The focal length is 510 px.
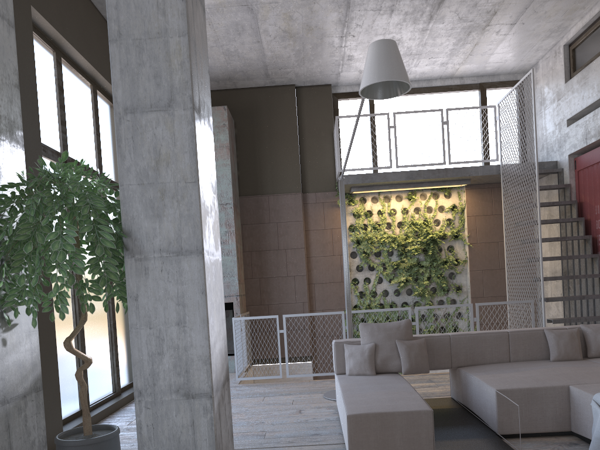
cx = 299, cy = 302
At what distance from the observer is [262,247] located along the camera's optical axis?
9522mm

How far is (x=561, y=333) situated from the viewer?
5.36m

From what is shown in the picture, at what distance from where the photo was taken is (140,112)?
2569 mm

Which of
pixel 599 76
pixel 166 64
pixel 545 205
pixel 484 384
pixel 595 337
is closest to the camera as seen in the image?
pixel 166 64

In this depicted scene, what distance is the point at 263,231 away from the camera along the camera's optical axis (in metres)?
9.52

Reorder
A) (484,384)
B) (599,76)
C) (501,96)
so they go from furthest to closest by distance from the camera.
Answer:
(501,96) > (599,76) > (484,384)

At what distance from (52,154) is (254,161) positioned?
448 centimetres

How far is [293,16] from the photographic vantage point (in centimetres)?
708

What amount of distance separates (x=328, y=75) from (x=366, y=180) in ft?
6.93

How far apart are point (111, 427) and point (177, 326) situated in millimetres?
863

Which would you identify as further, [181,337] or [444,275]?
[444,275]

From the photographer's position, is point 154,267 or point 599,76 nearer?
point 154,267

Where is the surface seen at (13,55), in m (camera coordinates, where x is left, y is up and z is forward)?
(1.69, 1.46, 3.04)

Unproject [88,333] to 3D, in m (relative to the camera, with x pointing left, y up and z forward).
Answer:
(2.56, -0.37, 6.22)

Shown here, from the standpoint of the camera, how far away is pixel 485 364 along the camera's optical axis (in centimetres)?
547

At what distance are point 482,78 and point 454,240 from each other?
3.05 m

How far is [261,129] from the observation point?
9470 mm

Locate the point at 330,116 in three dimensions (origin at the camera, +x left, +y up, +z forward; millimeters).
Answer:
(-561, 3449, 9553)

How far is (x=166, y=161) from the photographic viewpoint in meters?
2.57

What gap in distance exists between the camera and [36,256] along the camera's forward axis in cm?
248

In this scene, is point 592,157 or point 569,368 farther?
point 592,157

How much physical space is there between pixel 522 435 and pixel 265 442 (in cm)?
224

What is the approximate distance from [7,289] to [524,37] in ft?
28.1
